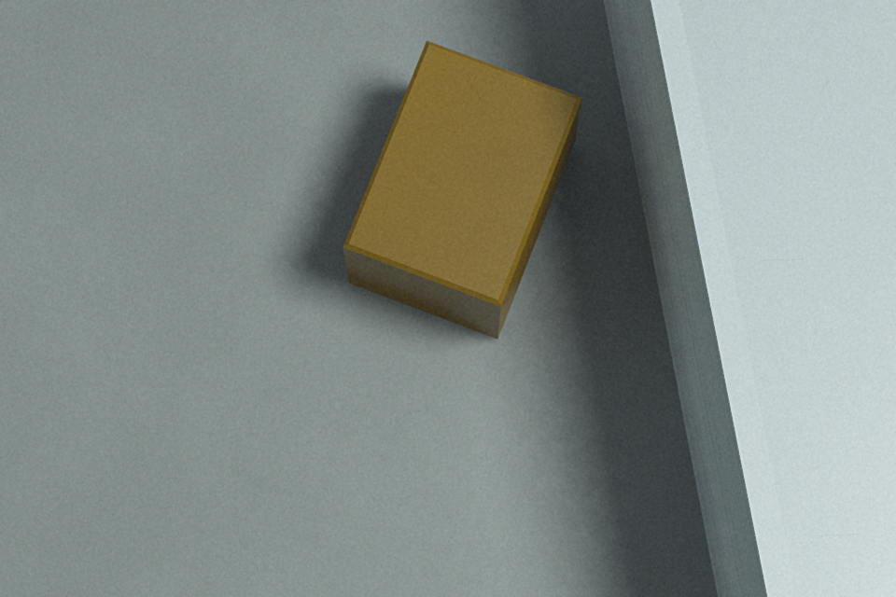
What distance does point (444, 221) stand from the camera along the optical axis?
20.94 inches

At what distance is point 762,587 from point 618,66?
0.444ft

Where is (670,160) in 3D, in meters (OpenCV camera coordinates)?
(0.042, -0.026, 0.509)

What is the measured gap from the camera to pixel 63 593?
0.551 m

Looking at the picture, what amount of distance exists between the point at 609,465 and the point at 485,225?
0.060 meters

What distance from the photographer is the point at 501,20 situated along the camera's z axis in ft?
1.891

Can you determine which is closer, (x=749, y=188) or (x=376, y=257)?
(x=376, y=257)

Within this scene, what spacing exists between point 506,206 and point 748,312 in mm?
61

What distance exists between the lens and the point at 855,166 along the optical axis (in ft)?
1.859

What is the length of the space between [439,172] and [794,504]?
0.100 meters

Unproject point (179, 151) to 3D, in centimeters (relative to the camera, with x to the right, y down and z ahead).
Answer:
(-5.6, -3.1, 57.1)

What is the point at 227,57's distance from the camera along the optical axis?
1.886ft

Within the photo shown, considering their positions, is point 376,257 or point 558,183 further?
point 558,183

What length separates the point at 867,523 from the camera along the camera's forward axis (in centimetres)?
55.1

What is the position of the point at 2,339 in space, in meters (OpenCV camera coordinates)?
(-0.092, 0.008, 0.562)

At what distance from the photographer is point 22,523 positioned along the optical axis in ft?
1.818

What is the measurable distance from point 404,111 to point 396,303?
4.7 centimetres

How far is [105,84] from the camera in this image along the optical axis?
0.574m

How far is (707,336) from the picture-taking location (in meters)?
0.498

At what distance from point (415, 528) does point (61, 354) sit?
8.2cm
